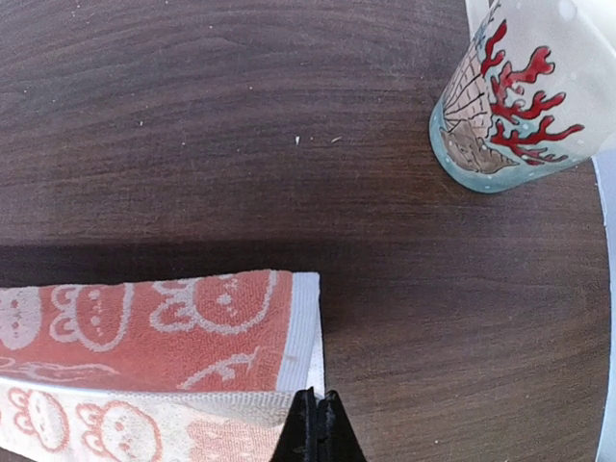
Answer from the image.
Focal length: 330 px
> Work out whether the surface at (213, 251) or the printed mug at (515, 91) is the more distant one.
the surface at (213, 251)
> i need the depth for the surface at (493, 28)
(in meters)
0.101 meters
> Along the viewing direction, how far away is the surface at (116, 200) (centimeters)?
18.1 centimeters
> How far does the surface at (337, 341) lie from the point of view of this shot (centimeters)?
17.3 centimeters
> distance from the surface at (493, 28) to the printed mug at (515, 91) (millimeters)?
28 millimeters
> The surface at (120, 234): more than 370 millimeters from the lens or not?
no
